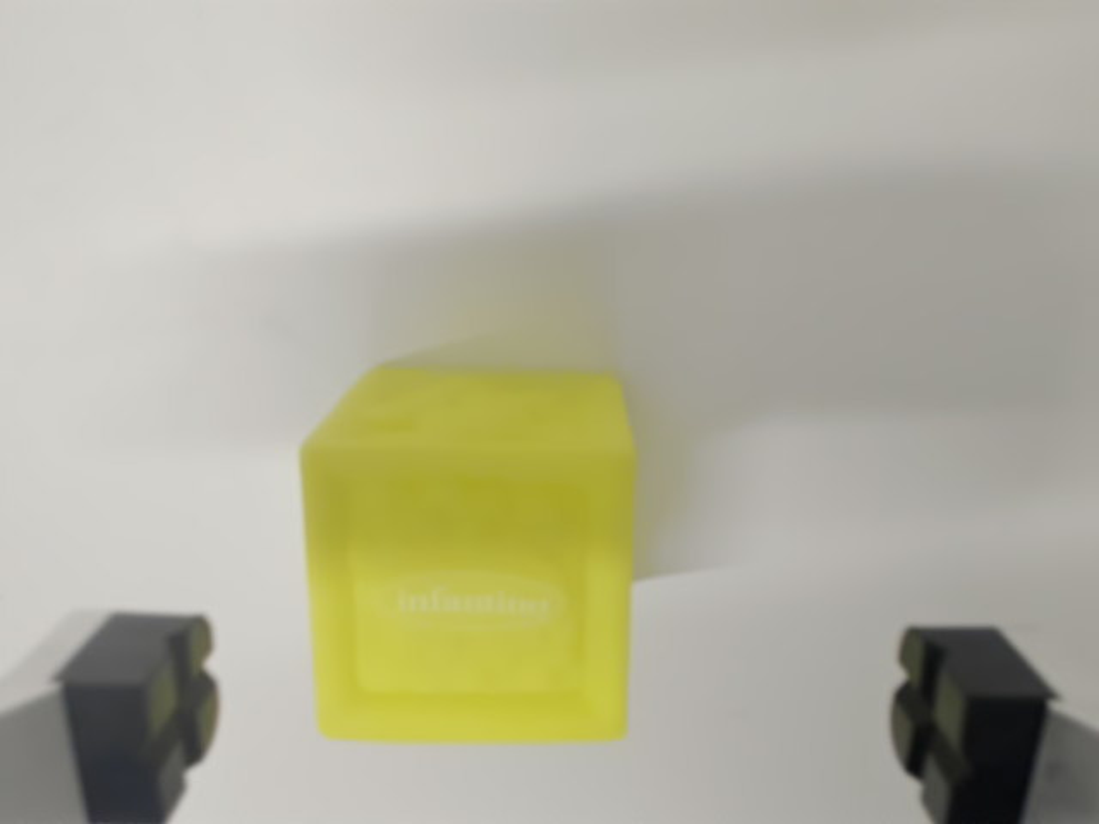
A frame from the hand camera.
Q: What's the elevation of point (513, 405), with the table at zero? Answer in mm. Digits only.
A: 22
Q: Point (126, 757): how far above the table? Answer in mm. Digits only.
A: 105
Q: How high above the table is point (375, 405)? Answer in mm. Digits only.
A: 23
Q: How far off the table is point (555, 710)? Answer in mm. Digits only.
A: 52
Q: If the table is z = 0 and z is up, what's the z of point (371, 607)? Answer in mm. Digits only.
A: 48
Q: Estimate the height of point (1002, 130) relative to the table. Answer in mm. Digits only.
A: 0
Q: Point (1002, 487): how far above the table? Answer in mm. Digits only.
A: 0
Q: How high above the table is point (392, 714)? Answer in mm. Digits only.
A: 52
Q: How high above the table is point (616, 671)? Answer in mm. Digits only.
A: 50
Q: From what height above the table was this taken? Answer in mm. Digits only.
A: 187
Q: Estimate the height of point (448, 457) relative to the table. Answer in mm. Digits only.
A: 46
